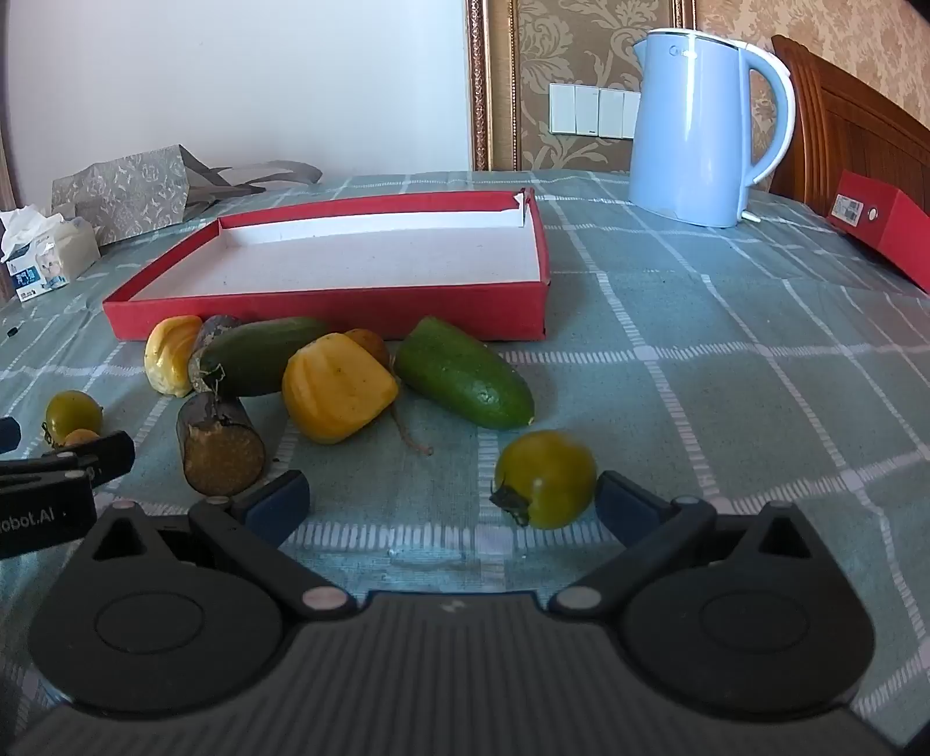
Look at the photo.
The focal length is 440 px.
What's the grasp width for the yellow starfruit in metres? Roughly is fine.
=> 0.04 m.
I want to know how far the yellow starfruit at (x=337, y=386) is from the blue kettle at (x=697, y=125). Report lengths in metres. Roughly is fine.
=> 0.47 m.
Please tell me the depth of the blue kettle as seen from the camera. Report lengths in metres. Roughly is fine.
=> 0.37 m.
